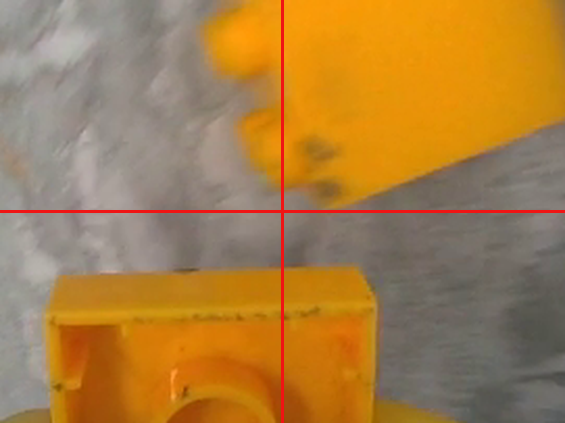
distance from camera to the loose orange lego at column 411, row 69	0.104 m
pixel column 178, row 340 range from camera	0.080 m
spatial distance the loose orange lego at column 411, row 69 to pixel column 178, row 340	0.047 m
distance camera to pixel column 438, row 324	0.147 m
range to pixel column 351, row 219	0.140 m
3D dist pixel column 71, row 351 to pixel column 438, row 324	0.084 m
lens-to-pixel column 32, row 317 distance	0.132 m
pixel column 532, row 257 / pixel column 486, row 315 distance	0.013 m
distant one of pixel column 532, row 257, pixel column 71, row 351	pixel column 532, row 257
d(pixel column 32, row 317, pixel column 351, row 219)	0.055 m
